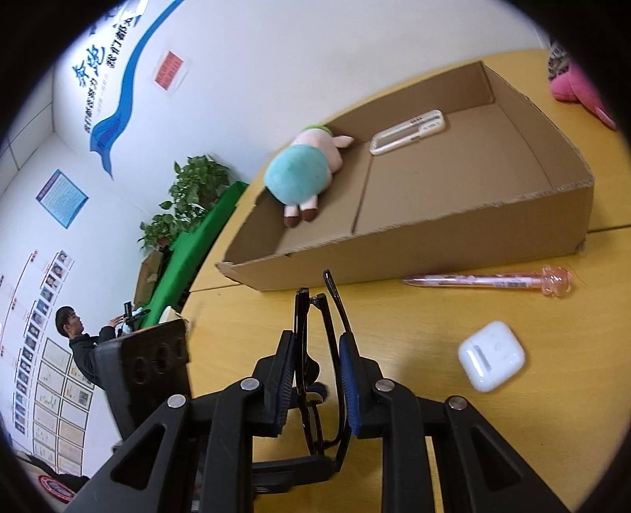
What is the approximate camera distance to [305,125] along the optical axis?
2.970 ft

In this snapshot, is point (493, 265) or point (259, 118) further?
point (259, 118)

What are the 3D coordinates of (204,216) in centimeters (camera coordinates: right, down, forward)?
(-67.1, -33.6, 130.3)

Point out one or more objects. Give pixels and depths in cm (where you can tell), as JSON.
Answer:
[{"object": "pink pen", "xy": [489, 281], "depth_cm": 15.8}, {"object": "plush toy", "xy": [300, 174], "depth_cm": 35.4}, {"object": "folded sunglasses", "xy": [316, 355]}, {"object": "cardboard box", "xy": [454, 190], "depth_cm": 23.5}, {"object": "white earbud case", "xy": [491, 355], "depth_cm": 12.1}]

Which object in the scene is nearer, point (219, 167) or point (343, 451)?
point (343, 451)

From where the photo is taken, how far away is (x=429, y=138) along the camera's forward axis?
317mm

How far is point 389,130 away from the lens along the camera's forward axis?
1.285ft

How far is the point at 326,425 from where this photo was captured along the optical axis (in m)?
0.19

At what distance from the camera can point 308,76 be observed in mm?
695

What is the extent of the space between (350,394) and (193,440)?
57 mm

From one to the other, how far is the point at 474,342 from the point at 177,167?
1538mm

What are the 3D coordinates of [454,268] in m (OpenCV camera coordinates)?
(0.119, -0.005, 0.187)

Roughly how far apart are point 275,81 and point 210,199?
75.9cm

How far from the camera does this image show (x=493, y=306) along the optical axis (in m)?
0.15

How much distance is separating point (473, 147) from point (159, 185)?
1.99 m

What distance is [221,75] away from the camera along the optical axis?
72.9cm

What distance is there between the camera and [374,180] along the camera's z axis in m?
0.35
